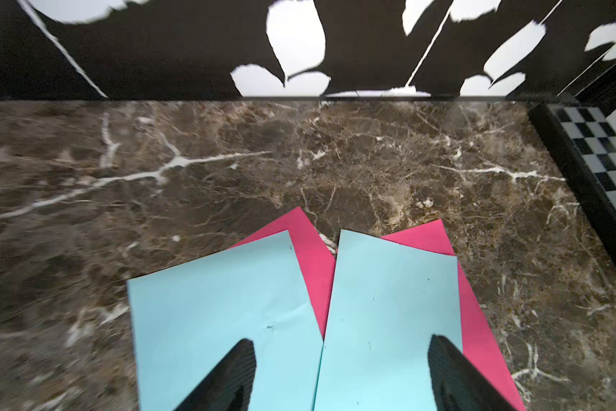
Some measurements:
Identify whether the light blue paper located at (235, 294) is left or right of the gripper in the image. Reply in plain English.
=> The light blue paper located at (235, 294) lies to the gripper's left.
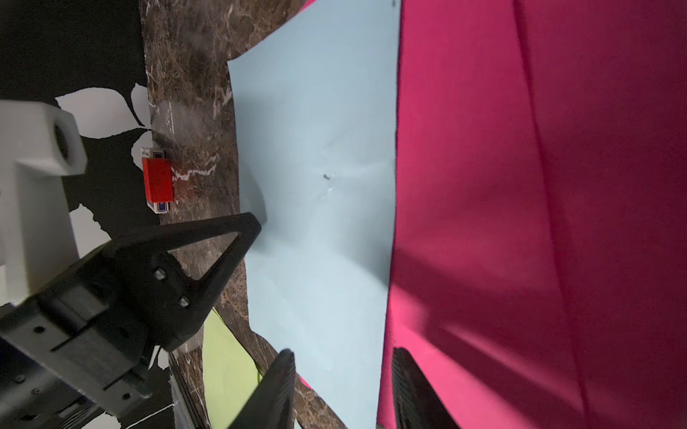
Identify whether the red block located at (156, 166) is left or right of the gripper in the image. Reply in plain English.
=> The red block located at (156, 166) lies to the gripper's left.
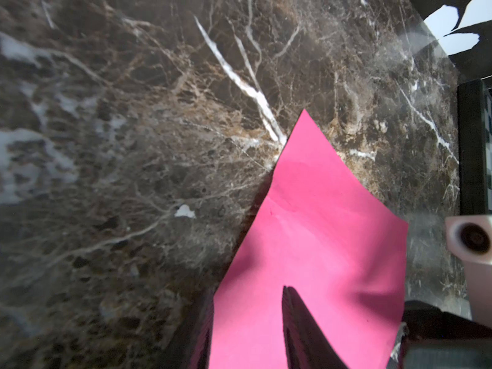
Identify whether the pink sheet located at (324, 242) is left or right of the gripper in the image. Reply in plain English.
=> The pink sheet located at (324, 242) lies to the gripper's right.
